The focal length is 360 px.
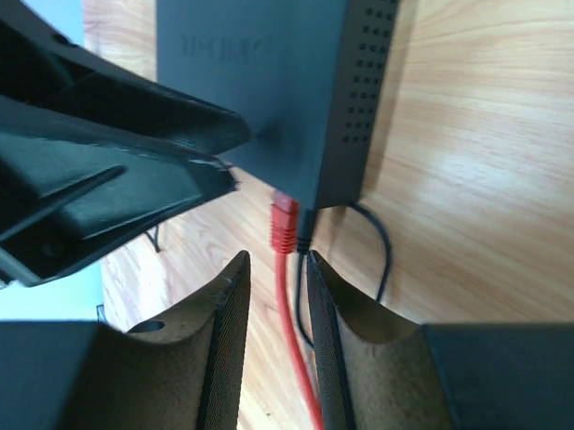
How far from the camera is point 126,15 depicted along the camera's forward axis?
33.3 cm

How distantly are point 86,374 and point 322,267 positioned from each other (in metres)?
0.094

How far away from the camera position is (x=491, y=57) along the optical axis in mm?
98

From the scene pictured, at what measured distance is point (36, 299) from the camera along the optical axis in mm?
655

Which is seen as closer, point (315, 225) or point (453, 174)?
point (453, 174)

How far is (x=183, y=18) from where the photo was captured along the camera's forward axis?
183 mm

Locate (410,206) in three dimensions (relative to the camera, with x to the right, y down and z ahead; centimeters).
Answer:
(4.3, -0.3, 12.5)

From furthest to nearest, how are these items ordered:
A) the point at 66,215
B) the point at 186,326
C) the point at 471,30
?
the point at 66,215 > the point at 471,30 > the point at 186,326

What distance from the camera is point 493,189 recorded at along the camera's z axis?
0.103 m

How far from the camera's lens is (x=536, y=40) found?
0.293ft

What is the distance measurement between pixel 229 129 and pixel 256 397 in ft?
0.603

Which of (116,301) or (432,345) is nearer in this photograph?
(432,345)

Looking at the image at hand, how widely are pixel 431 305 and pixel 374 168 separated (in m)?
0.052

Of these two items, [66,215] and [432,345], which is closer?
[432,345]

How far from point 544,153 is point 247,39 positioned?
0.110m

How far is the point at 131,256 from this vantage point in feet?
1.477

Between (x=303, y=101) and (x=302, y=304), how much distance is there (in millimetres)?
103

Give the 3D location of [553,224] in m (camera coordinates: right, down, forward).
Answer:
(0.069, 0.002, 0.093)

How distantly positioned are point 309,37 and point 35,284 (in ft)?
0.425

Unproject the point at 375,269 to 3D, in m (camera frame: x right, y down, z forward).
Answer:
(0.035, 0.021, 0.142)

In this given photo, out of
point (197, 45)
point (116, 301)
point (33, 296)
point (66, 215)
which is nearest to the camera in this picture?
point (66, 215)

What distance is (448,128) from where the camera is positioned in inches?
4.34

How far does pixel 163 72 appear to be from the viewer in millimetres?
214
